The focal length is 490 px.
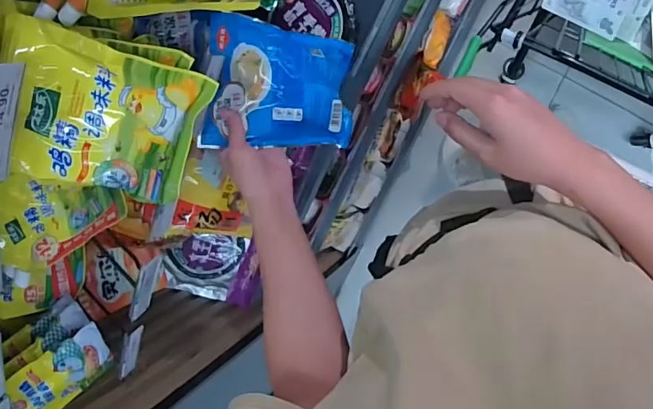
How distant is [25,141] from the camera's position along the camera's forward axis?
0.376 m

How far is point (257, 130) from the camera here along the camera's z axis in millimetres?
626

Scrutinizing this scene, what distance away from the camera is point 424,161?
1571 mm

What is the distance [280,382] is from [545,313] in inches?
12.40

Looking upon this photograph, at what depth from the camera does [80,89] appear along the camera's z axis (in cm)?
37.8

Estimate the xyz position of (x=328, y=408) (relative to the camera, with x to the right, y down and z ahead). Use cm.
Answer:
(-0.4, 15.9, 35.9)

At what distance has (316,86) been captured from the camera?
0.648 meters

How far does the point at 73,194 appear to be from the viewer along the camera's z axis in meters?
0.483

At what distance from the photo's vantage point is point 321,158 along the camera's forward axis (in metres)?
0.976

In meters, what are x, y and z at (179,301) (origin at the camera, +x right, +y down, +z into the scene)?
(-0.335, 0.227, 1.067)

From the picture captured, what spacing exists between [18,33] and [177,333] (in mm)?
740

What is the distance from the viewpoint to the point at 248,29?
2.008 feet

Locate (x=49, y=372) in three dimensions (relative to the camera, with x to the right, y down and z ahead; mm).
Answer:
(-391, 247, 579)

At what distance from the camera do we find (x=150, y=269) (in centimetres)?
64.9
